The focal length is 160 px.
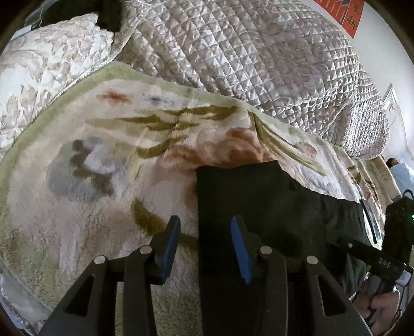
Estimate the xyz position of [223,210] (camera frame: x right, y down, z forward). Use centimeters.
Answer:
(1.8, 3.2, 15.0)

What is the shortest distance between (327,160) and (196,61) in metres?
0.481

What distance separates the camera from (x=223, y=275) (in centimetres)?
10.4

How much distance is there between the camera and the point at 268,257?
0.068m

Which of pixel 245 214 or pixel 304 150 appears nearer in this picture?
pixel 245 214

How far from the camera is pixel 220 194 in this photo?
161 millimetres

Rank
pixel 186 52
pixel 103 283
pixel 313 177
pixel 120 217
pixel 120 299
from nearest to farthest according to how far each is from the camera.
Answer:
pixel 103 283 < pixel 120 299 < pixel 120 217 < pixel 313 177 < pixel 186 52

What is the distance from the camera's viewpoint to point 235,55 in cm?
34.4

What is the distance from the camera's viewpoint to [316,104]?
0.420 meters

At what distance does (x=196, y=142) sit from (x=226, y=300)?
0.657 ft

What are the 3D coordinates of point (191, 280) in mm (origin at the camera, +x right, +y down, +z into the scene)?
(-10, 82, 107)

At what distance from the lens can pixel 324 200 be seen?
0.728 ft

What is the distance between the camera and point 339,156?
46.2 cm

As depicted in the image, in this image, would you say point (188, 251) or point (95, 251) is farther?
point (188, 251)

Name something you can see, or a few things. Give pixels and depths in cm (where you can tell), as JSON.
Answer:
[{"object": "flat dark strip", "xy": [371, 220]}, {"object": "floral pillow", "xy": [46, 67]}, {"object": "black pants", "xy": [263, 206], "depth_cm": 16.3}, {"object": "floral fleece blanket", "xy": [103, 160], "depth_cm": 14.5}, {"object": "quilted silver-pink bedspread", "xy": [246, 52], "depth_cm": 34.0}]

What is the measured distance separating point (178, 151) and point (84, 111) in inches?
6.35

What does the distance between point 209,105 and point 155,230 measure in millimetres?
291

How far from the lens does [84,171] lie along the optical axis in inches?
4.95
